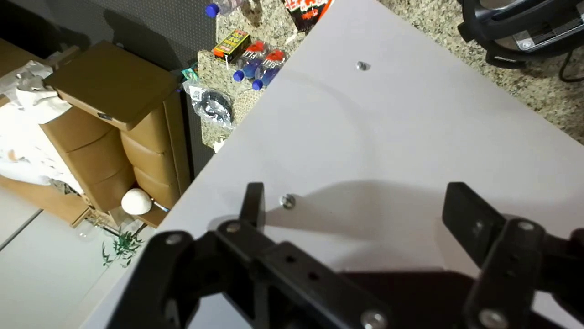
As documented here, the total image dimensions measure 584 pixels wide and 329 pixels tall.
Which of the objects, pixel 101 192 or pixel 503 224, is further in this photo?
pixel 101 192

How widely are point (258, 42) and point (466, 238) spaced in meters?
1.065

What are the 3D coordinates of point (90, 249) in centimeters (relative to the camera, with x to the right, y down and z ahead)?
(-252.5, 104.1, 414.9)

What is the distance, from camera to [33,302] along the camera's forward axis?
371.7 centimetres

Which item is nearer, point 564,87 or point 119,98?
point 564,87

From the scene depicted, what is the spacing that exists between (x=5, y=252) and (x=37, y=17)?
8.863ft

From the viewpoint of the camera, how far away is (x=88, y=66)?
2.459 meters

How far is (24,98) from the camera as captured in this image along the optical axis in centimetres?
234.3

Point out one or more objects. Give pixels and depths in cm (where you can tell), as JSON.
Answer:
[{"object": "box", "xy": [233, 44], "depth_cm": 105.0}, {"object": "door", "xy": [365, 132]}]

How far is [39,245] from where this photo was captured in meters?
3.983

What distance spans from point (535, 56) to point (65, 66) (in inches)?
110.24

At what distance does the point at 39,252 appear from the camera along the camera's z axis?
3948mm

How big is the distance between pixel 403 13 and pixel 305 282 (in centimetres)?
93.1

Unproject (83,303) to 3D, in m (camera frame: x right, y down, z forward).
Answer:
(-2.438, 1.602, 3.875)

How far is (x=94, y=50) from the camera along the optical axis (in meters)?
2.577

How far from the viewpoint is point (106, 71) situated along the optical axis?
8.101 feet

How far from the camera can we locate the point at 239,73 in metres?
1.010

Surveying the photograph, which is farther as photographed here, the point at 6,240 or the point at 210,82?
the point at 6,240
